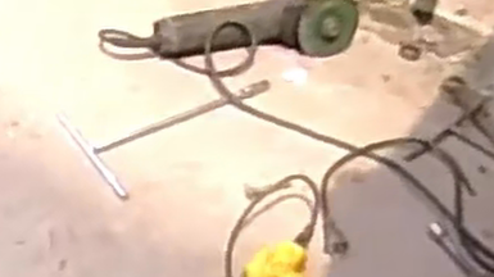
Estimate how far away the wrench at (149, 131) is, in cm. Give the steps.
Opposite edges: (58, 124), (270, 85)
Physical size across the line of sight: about 29.4 cm
Size in the image = sqrt((270 - 58)^2 + (124 - 85)^2) = 216 px
Focal length: about 950 px
Depth = focal length * physical size / size in the image = 950 * 29.4 / 216 = 129.3 cm
